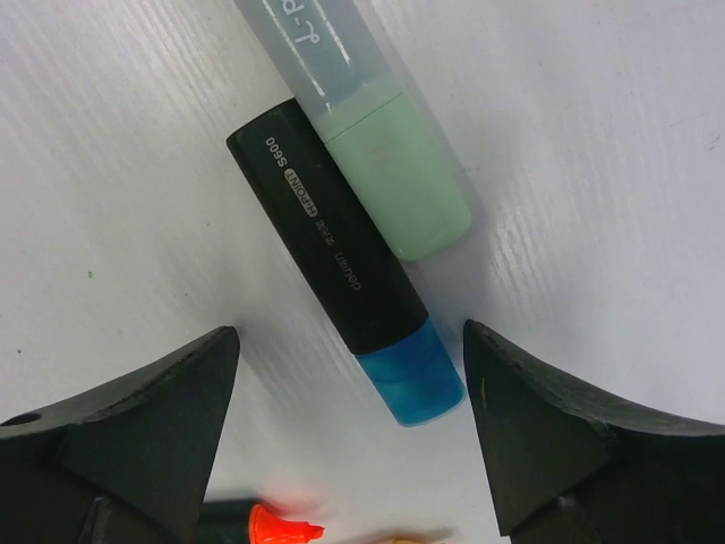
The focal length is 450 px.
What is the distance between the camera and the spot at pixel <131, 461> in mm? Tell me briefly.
It's 81 millimeters away.
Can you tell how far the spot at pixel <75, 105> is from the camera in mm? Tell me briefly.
I'd estimate 125 millimeters.
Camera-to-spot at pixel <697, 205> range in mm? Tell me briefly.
127 millimeters from the camera.
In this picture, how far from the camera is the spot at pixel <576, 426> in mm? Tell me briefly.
Roughly 70 millimeters.
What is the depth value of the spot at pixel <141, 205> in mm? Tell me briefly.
Depth: 137 millimeters.
